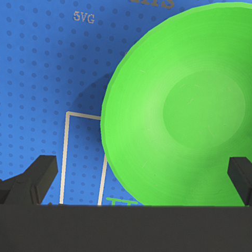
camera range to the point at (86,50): 9.1in
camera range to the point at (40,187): 5.0in
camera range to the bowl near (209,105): 9.4in
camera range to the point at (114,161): 8.5in
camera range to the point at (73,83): 9.6in
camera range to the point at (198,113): 9.5in
